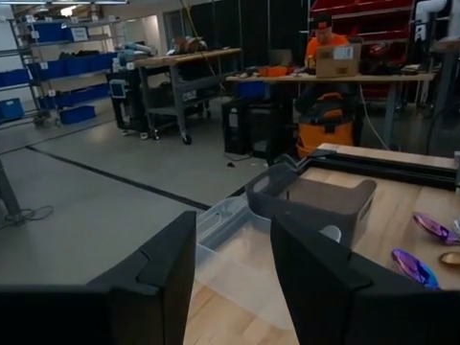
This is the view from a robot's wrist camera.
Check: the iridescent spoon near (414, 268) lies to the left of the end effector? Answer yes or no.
no

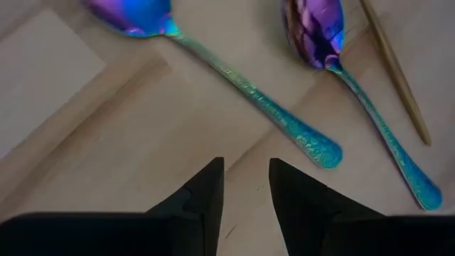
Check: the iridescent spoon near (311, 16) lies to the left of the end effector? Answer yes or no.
no

